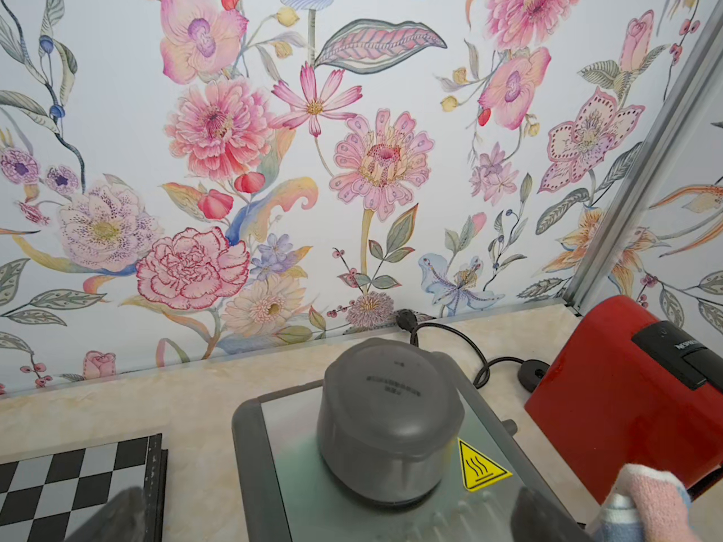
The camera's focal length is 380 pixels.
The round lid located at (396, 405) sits 96 mm from the gripper's fingertips.
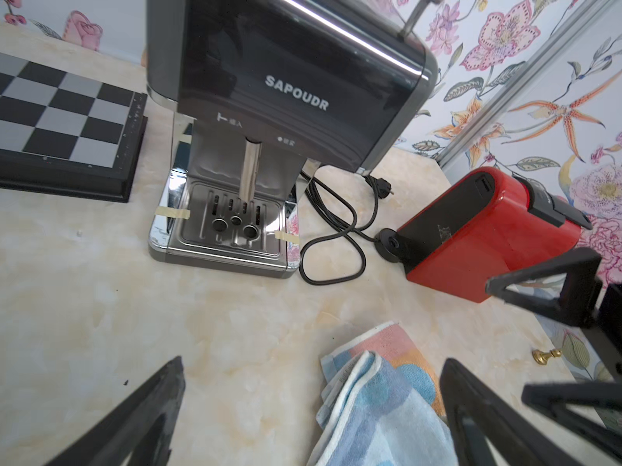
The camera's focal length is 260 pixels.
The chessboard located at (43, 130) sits 366 mm from the gripper's fingertips.
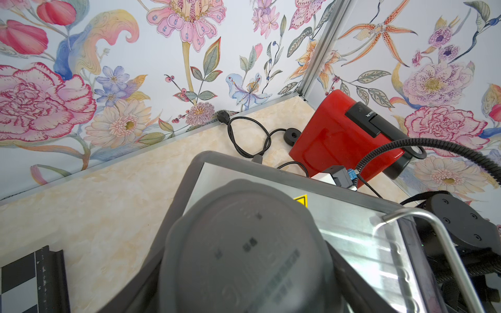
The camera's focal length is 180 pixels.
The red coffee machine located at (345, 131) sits 360 mm from the gripper's fingertips.
